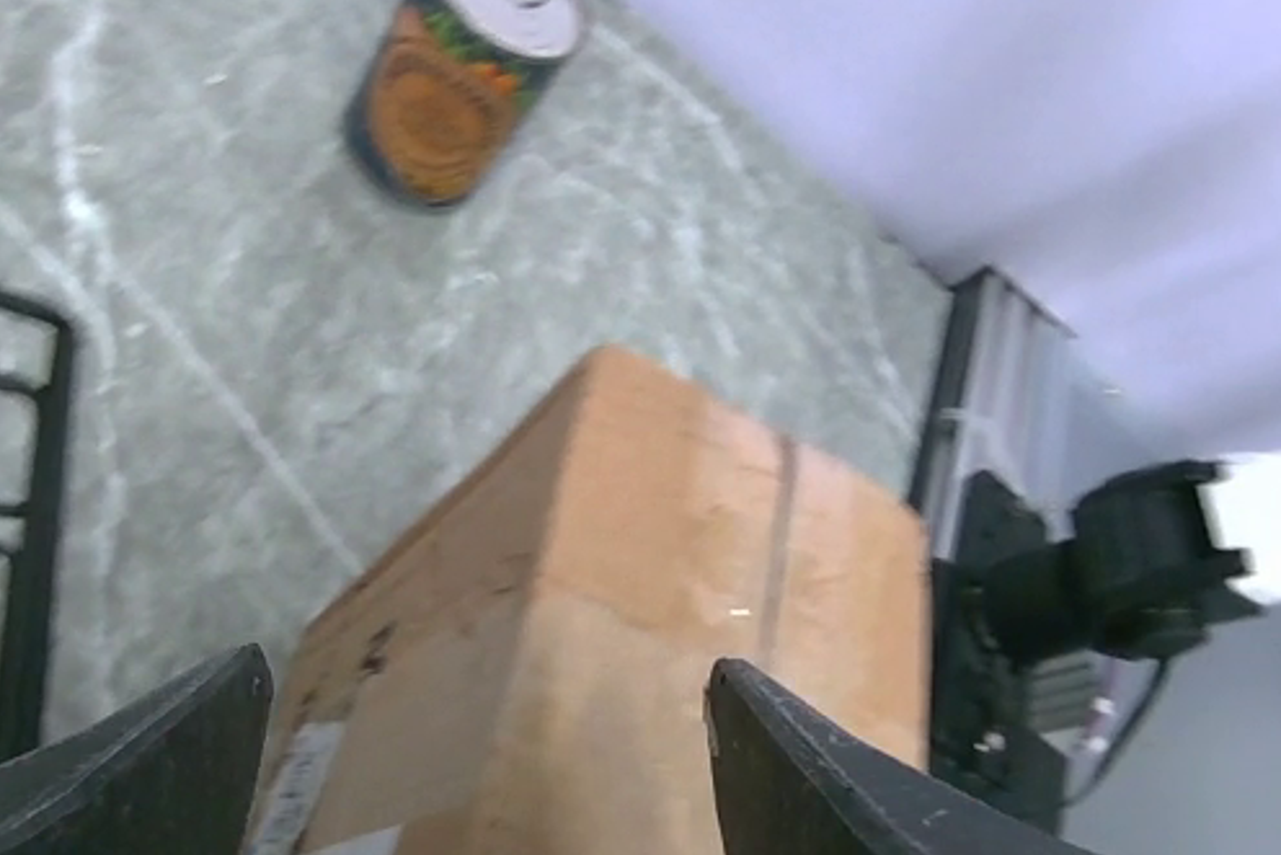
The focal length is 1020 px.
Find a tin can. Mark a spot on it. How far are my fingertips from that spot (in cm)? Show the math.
Where the fingertips would meet: at (483, 677), depth ≈ 14.9 cm
Tin can: at (489, 19), depth ≈ 40.3 cm
Ahead = object depth − fingertip depth = 40.3 − 14.9 = 25.4 cm
Right of the fingertips ≈ -0.8 cm
Down from the fingertips ≈ -23.3 cm
Straight-line distance = √(ahead² + right² + down²) = √(25.4² + (-0.8)² + (-23.3)²) = 34.5 cm
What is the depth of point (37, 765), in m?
0.097
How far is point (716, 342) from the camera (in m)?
0.569
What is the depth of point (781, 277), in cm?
61.9
